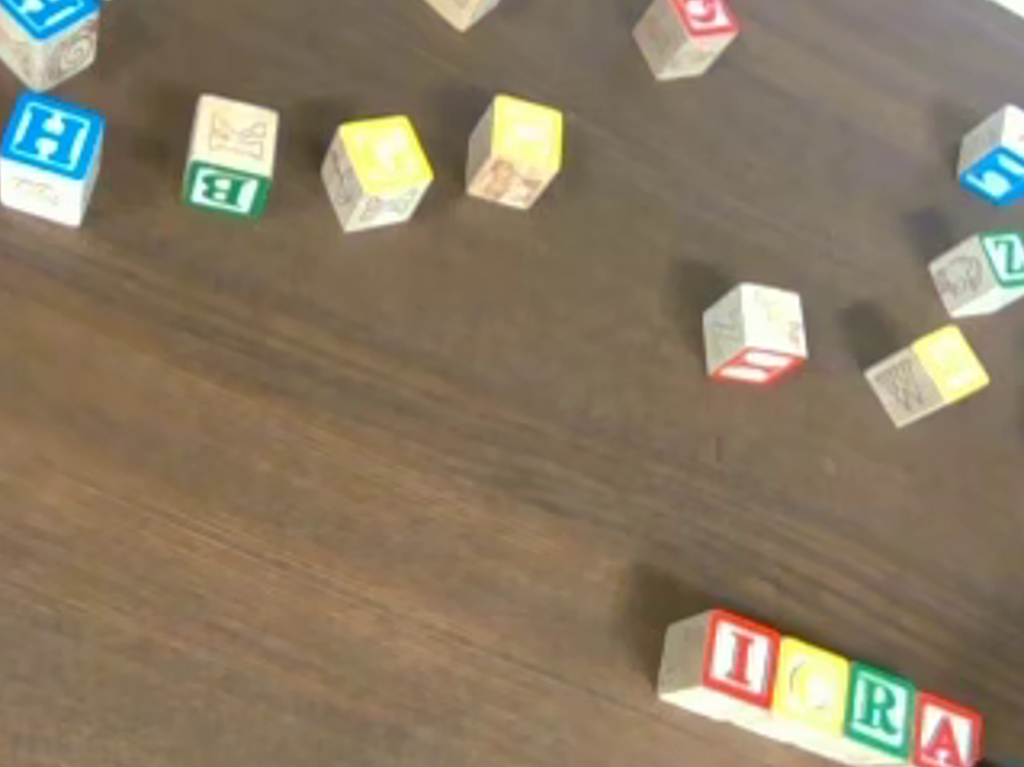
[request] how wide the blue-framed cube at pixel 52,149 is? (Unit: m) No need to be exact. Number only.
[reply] 0.03
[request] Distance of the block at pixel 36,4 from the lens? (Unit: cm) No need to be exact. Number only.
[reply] 38
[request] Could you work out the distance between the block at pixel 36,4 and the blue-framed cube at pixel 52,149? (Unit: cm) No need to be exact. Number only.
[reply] 6
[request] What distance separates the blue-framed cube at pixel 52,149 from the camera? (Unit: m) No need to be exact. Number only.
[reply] 0.36
